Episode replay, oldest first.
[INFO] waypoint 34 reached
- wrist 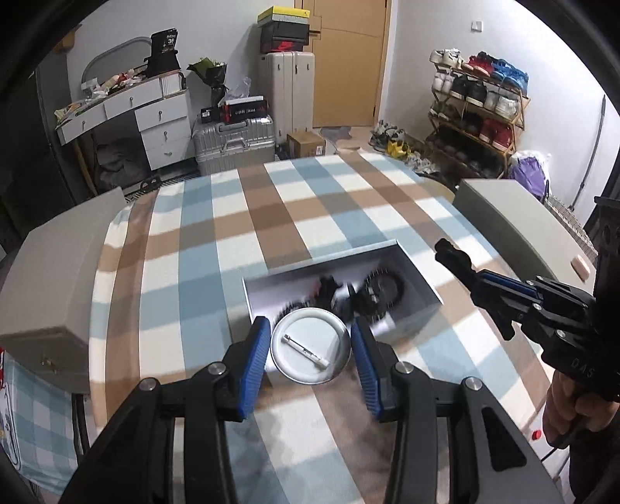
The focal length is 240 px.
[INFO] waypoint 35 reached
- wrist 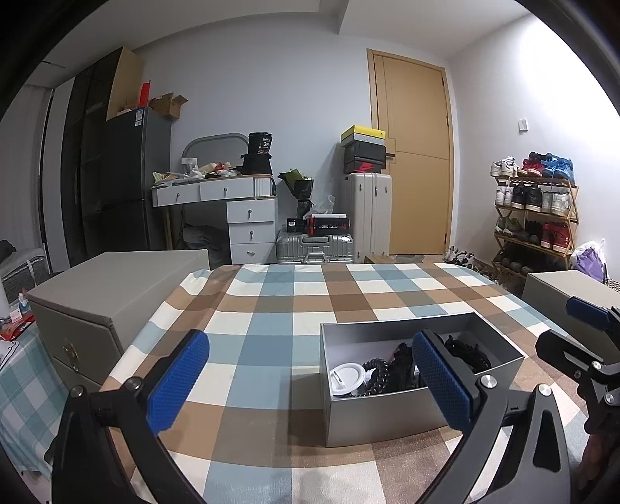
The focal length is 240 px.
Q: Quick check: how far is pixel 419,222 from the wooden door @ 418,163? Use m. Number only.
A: 0.586
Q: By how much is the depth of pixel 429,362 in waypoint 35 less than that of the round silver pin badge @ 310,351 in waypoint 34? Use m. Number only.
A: 0.030
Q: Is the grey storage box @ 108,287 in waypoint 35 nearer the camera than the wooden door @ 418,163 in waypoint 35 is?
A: yes
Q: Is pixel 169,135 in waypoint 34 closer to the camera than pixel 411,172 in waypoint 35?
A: yes
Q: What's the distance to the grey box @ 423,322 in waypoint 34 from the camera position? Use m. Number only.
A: 0.230
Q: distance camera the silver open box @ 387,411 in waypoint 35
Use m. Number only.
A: 0.136
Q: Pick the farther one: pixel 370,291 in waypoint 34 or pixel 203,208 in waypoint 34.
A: pixel 203,208 in waypoint 34
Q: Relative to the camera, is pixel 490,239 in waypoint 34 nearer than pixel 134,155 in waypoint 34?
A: yes
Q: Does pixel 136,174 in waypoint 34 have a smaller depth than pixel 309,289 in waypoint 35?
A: no
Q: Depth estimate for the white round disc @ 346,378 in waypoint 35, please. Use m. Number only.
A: 0.207
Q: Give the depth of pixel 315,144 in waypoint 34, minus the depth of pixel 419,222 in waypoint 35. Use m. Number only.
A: -0.878
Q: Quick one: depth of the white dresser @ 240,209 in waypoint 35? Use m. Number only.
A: 1.564
